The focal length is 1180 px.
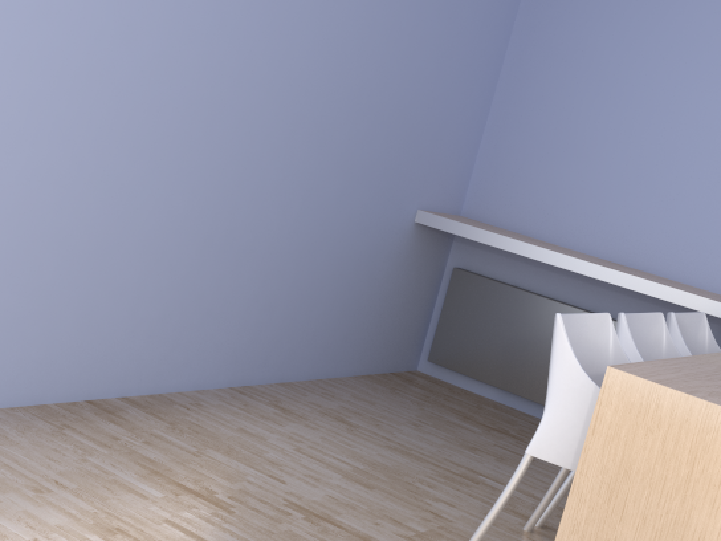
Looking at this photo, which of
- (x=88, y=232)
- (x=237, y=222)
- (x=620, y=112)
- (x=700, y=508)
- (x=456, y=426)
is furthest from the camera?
(x=620, y=112)

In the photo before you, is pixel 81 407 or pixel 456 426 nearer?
pixel 81 407

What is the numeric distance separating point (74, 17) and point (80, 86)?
218 mm

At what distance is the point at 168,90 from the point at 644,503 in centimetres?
204

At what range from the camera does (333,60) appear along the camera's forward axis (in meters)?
4.73

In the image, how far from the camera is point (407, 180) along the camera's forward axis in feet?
18.1

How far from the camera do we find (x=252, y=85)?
4346 millimetres

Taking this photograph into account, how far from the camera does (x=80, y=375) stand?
13.2ft

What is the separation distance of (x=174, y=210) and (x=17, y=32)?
993 mm

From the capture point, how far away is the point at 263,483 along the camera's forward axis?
3.74 meters

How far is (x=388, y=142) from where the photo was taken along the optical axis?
5.28m

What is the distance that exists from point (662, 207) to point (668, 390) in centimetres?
254

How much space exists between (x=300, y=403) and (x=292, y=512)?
1.31 meters

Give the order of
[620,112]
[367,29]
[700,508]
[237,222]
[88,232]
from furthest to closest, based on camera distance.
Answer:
[620,112], [367,29], [237,222], [88,232], [700,508]

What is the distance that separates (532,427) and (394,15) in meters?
2.03

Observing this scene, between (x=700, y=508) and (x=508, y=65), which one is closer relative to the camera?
(x=700, y=508)

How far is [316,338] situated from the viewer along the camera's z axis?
5245 millimetres

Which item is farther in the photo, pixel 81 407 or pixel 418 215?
pixel 418 215

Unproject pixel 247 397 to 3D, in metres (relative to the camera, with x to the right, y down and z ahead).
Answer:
(-0.46, 0.51, 4.72)

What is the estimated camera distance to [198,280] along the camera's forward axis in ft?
14.5

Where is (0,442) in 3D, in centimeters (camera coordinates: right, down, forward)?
(-107, 51, 345)

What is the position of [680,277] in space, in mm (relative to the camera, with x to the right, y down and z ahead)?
(1477, 34, 5489)

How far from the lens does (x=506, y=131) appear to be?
19.5 feet
